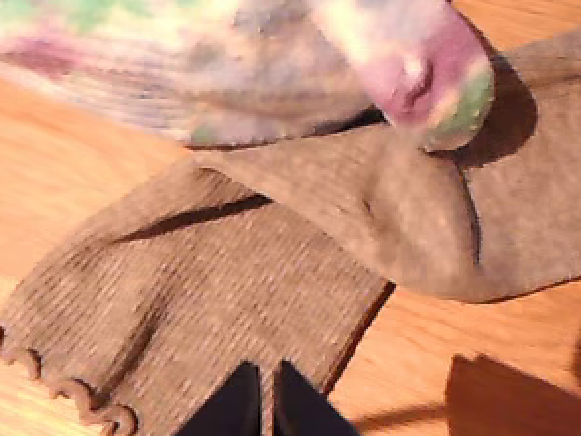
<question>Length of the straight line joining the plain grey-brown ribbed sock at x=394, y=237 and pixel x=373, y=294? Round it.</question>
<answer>2 cm</answer>
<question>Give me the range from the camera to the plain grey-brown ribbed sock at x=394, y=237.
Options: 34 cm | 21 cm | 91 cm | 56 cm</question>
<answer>21 cm</answer>
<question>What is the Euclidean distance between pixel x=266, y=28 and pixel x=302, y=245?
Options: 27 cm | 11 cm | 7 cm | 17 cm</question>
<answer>7 cm</answer>
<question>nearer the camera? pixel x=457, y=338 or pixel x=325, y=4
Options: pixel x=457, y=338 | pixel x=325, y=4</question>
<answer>pixel x=325, y=4</answer>
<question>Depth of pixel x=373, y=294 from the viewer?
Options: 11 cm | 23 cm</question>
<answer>23 cm</answer>
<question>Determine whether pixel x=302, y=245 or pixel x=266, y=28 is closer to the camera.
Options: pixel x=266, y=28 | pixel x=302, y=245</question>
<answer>pixel x=266, y=28</answer>
